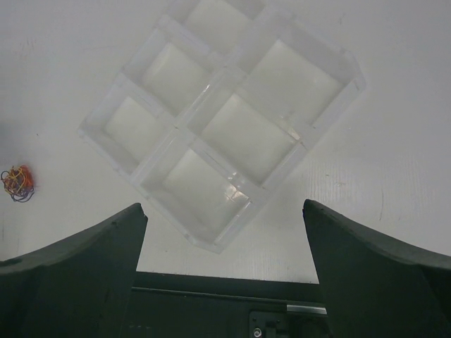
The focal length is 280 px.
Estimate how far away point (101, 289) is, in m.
0.095
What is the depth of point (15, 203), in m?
0.584
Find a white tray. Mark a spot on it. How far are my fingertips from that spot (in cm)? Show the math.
Where the fingertips would meet: at (223, 205), depth ≈ 14.9 cm
White tray: at (234, 88), depth ≈ 45.7 cm
Ahead = object depth - fingertip depth = 45.7 - 14.9 = 30.8 cm
Right of the fingertips ≈ 1.5 cm
Down from the fingertips ≈ -15.8 cm
Distance = √(ahead² + right² + down²) = √(30.8² + 1.5² + (-15.8)²) = 34.6 cm
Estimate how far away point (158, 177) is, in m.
0.486
